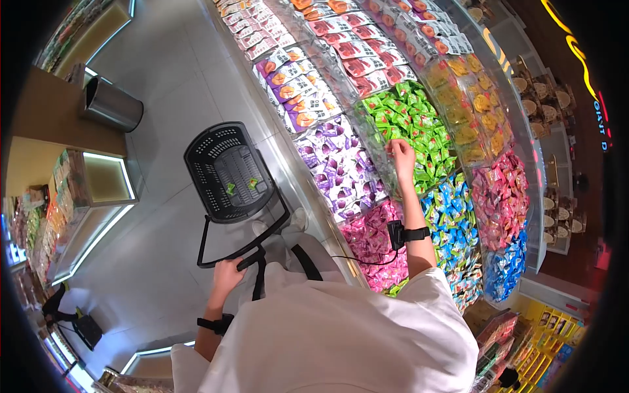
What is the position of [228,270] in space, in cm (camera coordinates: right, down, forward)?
(-20.1, 18.2, 45.3)

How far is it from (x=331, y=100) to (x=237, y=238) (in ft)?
3.48

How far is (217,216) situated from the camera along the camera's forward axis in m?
0.94

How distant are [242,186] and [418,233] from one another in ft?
3.74

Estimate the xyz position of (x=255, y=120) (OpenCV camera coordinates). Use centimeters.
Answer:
(-37.2, -53.6, 129.7)

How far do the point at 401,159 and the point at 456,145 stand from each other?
32.8 cm

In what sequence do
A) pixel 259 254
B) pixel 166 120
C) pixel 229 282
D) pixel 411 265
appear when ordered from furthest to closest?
pixel 166 120 > pixel 259 254 > pixel 229 282 > pixel 411 265

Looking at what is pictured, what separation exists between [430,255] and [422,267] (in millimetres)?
30

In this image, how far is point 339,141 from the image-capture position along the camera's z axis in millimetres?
700

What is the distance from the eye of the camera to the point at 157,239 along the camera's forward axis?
3.898 ft

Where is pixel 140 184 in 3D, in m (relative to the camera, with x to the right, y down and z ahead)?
(-1.334, -0.102, 1.179)

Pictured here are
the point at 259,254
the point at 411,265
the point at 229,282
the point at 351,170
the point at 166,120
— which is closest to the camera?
the point at 411,265

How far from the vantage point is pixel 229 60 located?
4.084 feet

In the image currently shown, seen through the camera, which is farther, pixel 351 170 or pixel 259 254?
pixel 351 170

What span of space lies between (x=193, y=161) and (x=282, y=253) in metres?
0.70

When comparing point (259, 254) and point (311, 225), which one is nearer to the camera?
point (259, 254)

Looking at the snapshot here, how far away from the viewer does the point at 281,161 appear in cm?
133.5

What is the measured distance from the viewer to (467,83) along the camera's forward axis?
0.39 m

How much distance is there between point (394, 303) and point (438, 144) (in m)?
0.56

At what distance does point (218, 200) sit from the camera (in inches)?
41.48

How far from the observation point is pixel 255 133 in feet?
4.33

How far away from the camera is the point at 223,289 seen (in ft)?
1.41
